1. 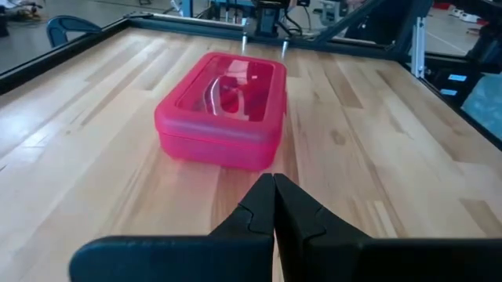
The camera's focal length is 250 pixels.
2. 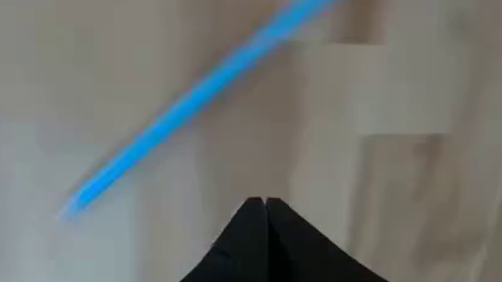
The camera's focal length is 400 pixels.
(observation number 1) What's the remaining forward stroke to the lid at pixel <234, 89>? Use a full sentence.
In the gripper's forward direction, the gap from the tips to the lid at pixel <234, 89> measures 29.8 centimetres.
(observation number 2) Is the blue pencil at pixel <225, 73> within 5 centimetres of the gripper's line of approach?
Yes.
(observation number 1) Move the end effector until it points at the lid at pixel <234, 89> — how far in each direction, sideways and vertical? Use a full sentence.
The planar move that aligns the end effector with the lid at pixel <234, 89> is 3.9 centimetres to the left and 0.1 centimetres up.
